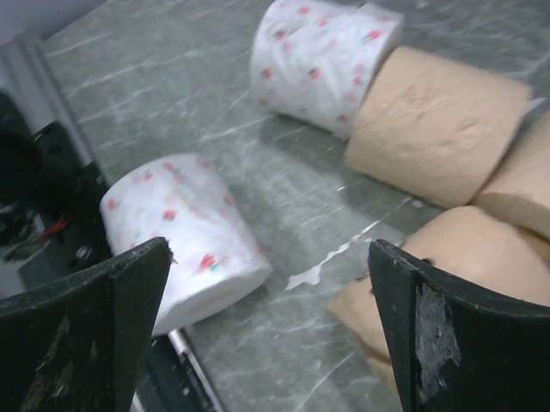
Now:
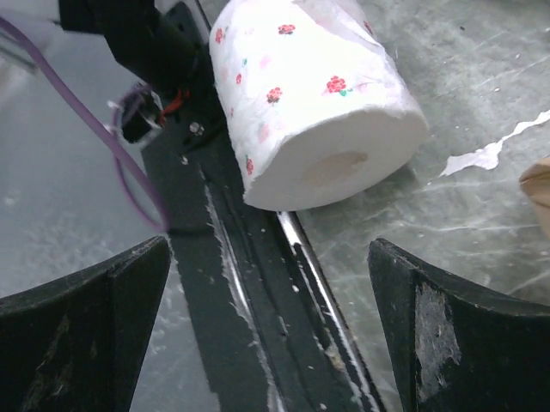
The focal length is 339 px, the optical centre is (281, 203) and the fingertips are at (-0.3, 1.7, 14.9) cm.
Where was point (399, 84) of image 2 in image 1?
[249, 252]
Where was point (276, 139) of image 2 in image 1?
[170, 300]
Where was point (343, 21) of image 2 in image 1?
[209, 209]
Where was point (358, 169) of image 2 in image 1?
[229, 295]
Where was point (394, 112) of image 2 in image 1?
[247, 274]
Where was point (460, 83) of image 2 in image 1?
[293, 221]
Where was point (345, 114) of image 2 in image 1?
[215, 284]
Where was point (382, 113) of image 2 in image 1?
[239, 277]
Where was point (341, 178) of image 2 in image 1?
[217, 301]
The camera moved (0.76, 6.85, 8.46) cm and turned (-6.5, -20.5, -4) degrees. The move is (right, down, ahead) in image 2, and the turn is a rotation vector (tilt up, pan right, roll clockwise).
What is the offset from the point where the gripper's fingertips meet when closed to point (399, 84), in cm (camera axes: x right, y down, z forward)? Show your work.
Match in image 1: (249, 252)
Lens distortion: small
Corrected for the turn = (249, 252) rotated by (6.5, 20.5, 4) degrees = (370, 216)
Parallax in y = 216 − 84 = 132 px
Pixels from centre = 216 − 203 = 13 px
Depth = (focal length × move down − pixels from centre × move ahead) / parallax = (339 × 6.85 − 13 × 8.46) / 132 = (2322.15 − 109.98) / 132 = 2212.17 / 132 = 16.8 cm
Right of the camera = (x − centre x) × depth / focal length = (399 − 281) × 16.8 / 339 = 5.8 cm
Down from the camera = (y − centre y) × depth / focal length = (84 − 203) × 16.8 / 339 = -5.9 cm
From the fingertips = (right, down, depth) − fingertips = (5.8, -5.9, 16.8) − (-0.3, 1.7, 14.9) = (6.1, -7.6, 1.9) cm
Between the fingers? no
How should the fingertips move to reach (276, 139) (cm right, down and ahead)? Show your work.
Match in image 1: (170, 300)
Lens distortion: small
Corrected for the turn = (170, 300) rotated by (6.5, 20.5, 4) degrees = (291, 252)
Parallax in y = 252 − 139 = 113 px
Pixels from centre = 252 − 203 = 49 px
Depth = (focal length × move down − pixels from centre × move ahead) / parallax = (339 × 6.85 − 49 × 8.46) / 113 = (2322.15 − 414.54) / 113 = 1907.61 / 113 = 16.9 cm
Right of the camera = (x − centre x) × depth / focal length = (276 − 281) × 16.9 / 339 = -0.2 cm
Down from the camera = (y − centre y) × depth / focal length = (139 − 203) × 16.9 / 339 = -3.2 cm
From the fingertips = (right, down, depth) − fingertips = (-0.2, -3.2, 16.9) − (-0.3, 1.7, 14.9) = (0.1, -4.9, 2.0) cm
Between the fingers? no
